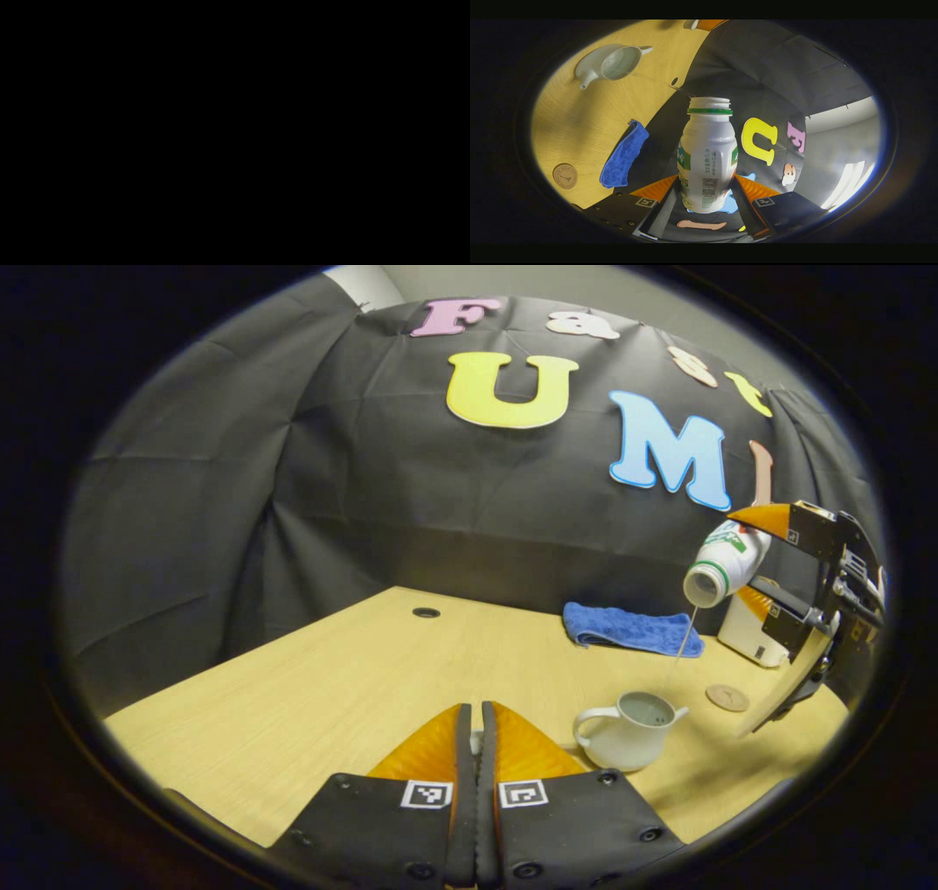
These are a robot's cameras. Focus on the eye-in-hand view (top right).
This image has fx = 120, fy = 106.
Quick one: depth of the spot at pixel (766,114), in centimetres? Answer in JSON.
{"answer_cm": 60.0}
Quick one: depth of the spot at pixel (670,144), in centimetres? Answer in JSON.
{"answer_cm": 47.4}
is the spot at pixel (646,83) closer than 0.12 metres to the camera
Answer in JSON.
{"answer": false}
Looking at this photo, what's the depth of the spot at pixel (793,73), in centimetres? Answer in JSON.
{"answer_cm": 58.1}
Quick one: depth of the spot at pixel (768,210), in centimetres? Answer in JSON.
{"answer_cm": 5.5}
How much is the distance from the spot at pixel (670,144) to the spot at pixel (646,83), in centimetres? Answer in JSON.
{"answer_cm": 29.5}
